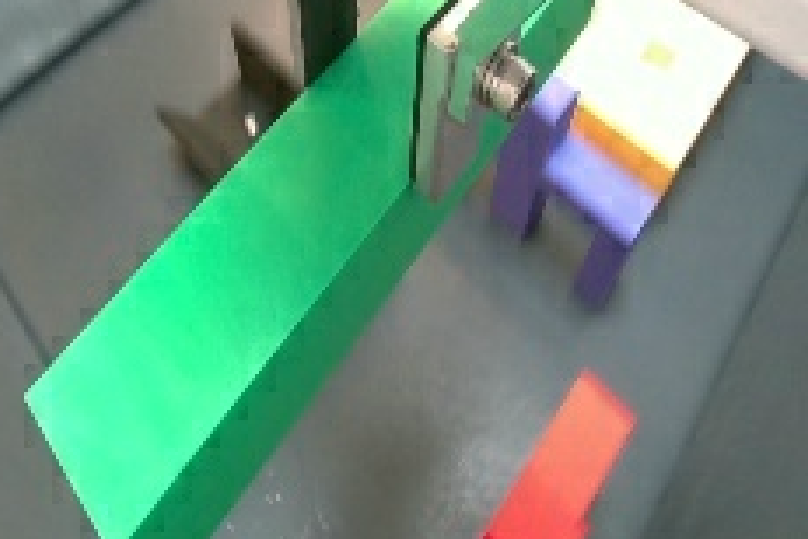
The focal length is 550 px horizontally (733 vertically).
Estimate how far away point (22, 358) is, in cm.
36.7
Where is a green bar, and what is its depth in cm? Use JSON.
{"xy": [162, 411], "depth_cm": 11.4}
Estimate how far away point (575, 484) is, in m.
0.267
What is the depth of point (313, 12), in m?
0.140
